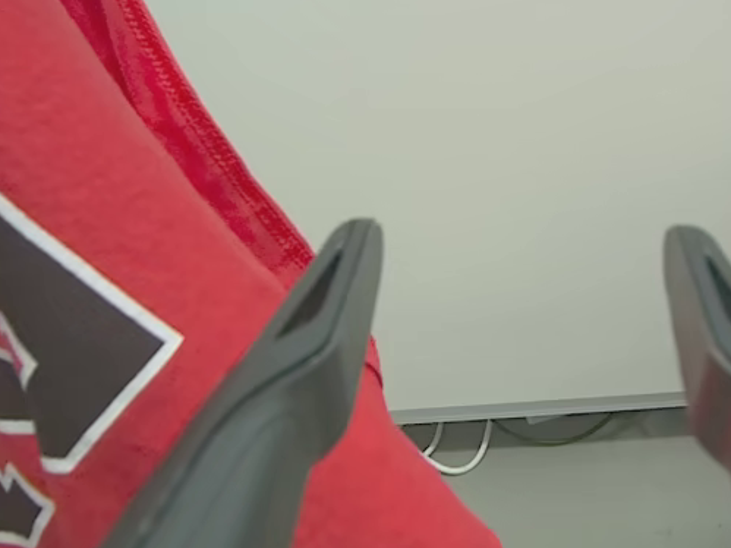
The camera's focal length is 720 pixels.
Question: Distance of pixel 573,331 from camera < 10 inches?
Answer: nope

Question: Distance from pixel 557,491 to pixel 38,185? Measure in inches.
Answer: approximately 30.2 inches

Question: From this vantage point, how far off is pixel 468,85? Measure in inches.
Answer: approximately 26.5 inches

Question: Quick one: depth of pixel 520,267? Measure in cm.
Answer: approximately 75.1 centimetres

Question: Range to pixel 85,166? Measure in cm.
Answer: approximately 14.9 centimetres

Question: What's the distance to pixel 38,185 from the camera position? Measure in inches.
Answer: approximately 5.7 inches

